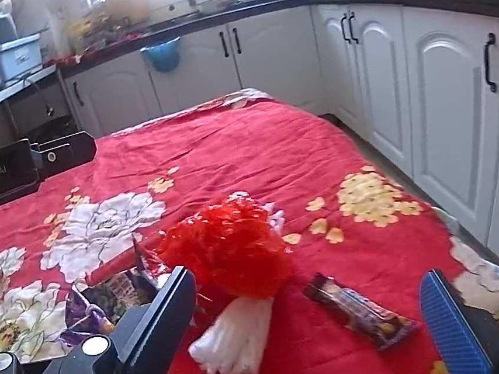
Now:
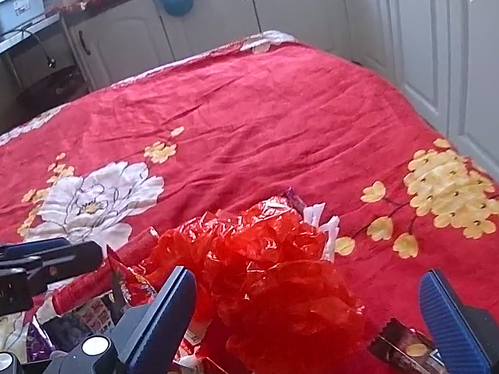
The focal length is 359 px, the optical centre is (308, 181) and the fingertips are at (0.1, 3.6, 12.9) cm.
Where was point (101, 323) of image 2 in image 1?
[123, 290]
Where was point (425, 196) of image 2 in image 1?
[350, 203]
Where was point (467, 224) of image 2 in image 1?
[377, 218]
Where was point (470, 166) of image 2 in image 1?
[386, 182]
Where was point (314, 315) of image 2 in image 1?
[259, 246]
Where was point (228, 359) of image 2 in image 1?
[210, 288]
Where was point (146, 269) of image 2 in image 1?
[158, 252]
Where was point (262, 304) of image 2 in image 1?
[231, 244]
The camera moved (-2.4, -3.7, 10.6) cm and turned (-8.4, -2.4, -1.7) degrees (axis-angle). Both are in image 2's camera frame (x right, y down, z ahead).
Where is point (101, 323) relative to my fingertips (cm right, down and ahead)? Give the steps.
In image 1: (123, 290)
Lens distortion: too large to triangulate
Depth ≈ 17.2 cm
Right of the camera ≈ -12.1 cm
Down from the camera ≈ 8.3 cm
From the fingertips = (right, down, depth) - fingertips = (-12.1, 8.3, 17.2) - (0.1, 3.6, 12.9) = (-12.2, 4.7, 4.3) cm
Would closing now pinch that exact spot? no
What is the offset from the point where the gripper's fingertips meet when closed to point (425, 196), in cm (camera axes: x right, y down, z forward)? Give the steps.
In image 1: (350, 203)
Lens distortion: too large to triangulate
Depth ≈ 23.1 cm
Right of the camera ≈ 7.8 cm
Down from the camera ≈ 1.0 cm
From the fingertips = (right, down, depth) - fingertips = (7.8, 1.0, 23.1) - (0.1, 3.6, 12.9) = (7.7, -2.6, 10.2) cm
Would closing now pinch that exact spot? no
